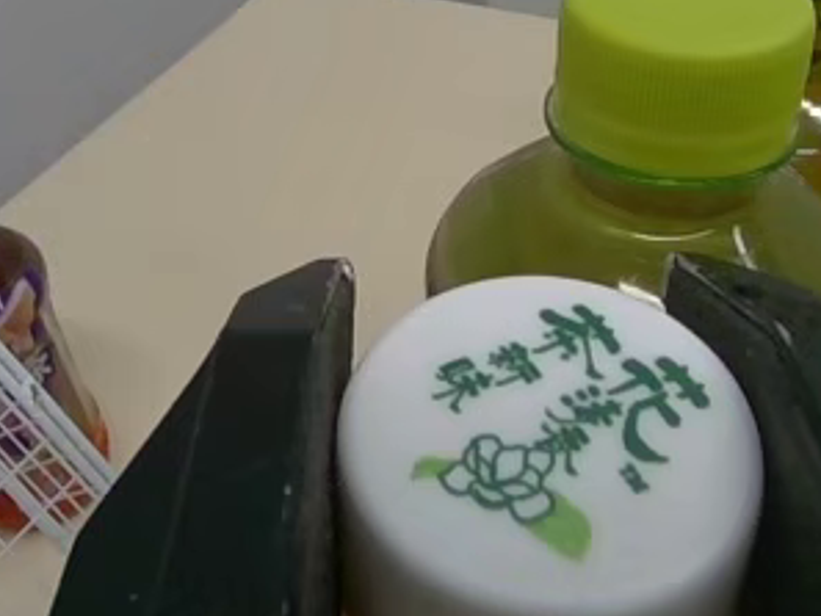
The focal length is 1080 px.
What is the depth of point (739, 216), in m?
0.13
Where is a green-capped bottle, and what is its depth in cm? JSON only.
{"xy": [681, 40], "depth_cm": 11.4}
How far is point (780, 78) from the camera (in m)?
0.12
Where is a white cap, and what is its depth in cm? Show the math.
Pixel: (554, 476)
Edge pixels: (344, 516), (756, 516)
Span in pixels = 756 - 344 = 412 px
Actual span ~ 2.7 cm
Distance = focal length * actual span / span in pixels = 1080 * 2.7 / 412 = 7.1 cm
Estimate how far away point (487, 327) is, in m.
0.08
